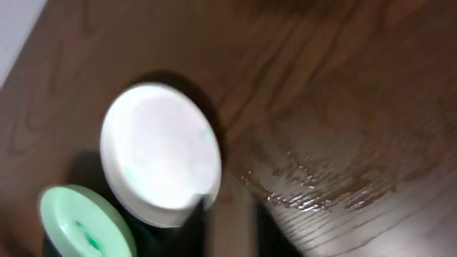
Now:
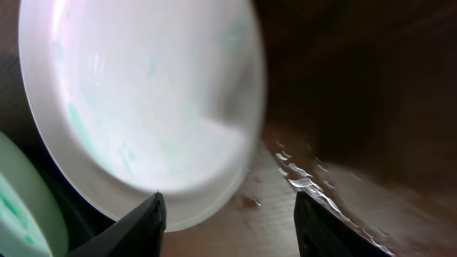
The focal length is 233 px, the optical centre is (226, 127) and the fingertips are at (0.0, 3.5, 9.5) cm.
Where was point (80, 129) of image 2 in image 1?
[131, 179]
